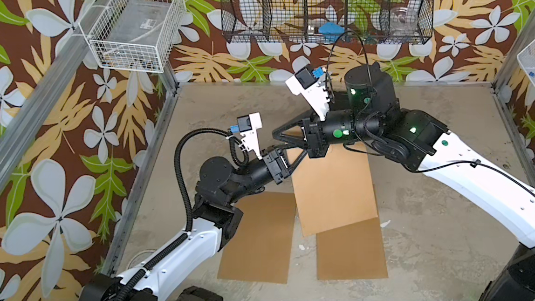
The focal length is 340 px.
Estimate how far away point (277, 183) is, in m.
0.648
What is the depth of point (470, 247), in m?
0.873
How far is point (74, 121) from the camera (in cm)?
77.2
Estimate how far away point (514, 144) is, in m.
1.097
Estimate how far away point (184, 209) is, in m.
0.579
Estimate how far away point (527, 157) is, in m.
1.097
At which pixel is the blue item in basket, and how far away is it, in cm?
(333, 32), 95.5 cm
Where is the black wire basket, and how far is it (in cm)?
(283, 6), 101.8 cm
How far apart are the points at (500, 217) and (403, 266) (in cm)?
44.6
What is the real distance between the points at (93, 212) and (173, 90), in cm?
53.0
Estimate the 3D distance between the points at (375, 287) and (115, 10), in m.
0.949
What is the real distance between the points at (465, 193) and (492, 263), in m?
0.497
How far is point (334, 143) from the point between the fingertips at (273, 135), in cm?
12.0
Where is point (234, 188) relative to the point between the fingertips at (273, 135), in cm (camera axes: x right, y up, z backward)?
-7.1, -9.7, -0.3
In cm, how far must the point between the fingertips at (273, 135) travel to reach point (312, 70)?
14.4
